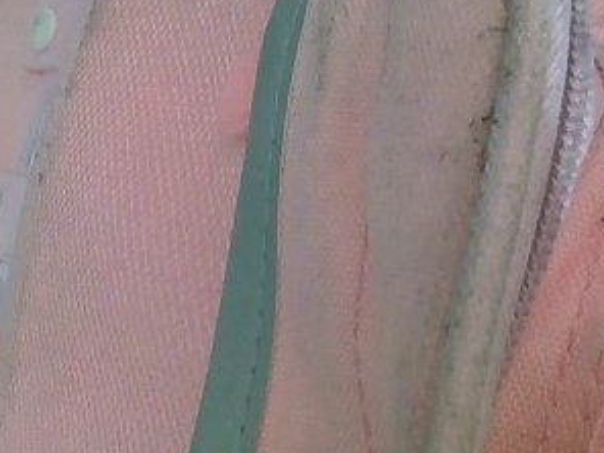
Q: I want the one farther from the camera, pixel column 470, row 341 or pixel column 170, row 82.
A: pixel column 170, row 82
Q: Is it pixel column 462, row 403 or pixel column 541, row 398 that's closer to the camera?
A: pixel column 462, row 403
Q: I'm trying to figure out if pixel column 592, row 335 or pixel column 437, row 451 is closer to the camera. Which?
A: pixel column 437, row 451
Q: Please report the distance between the lens and pixel column 468, row 351. Use centimeters. Just the number.
A: 7.4
Q: Checking: how far is pixel column 170, row 82 from pixel column 462, row 403? Use centimeters. Just the number.
A: 8.5
Q: Roughly how far is pixel column 468, row 351 from pixel column 437, row 451 in the actual scene? Use centimeters. Just the number.
A: 1.0
